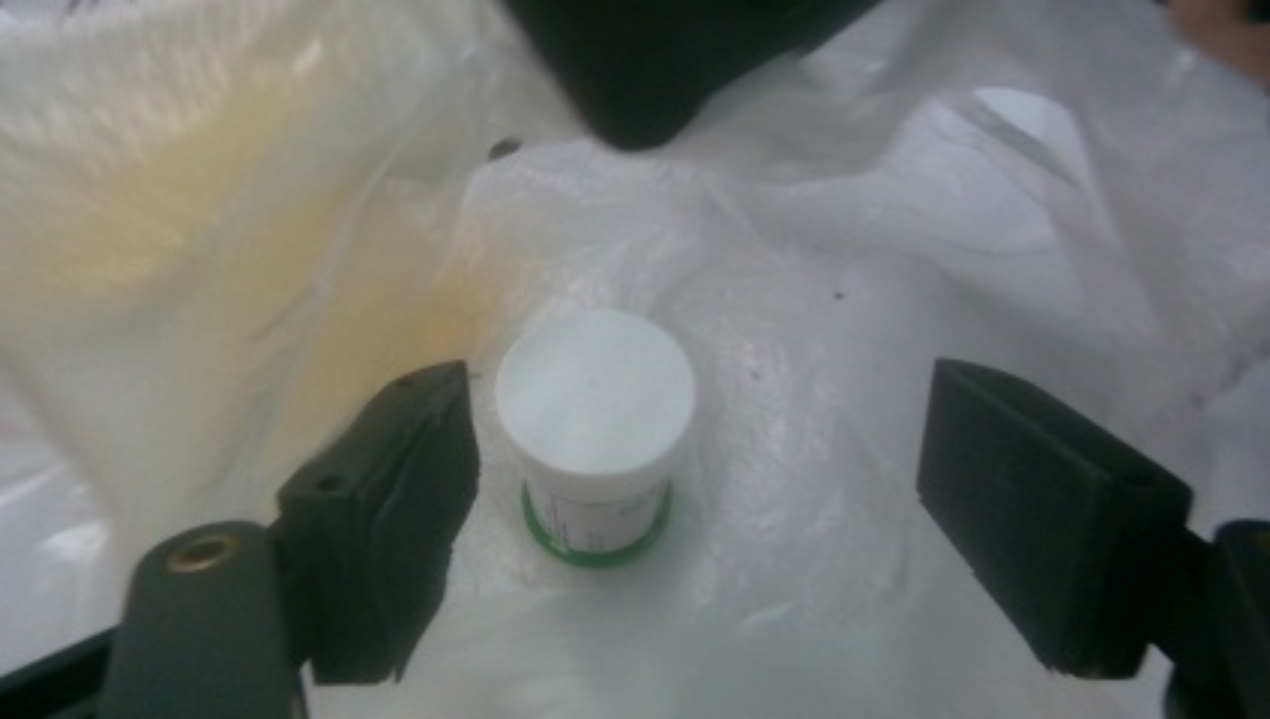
| distant one of the white plastic bag, the small white jar | the white plastic bag |
| the small white jar width estimate | 33 millimetres |
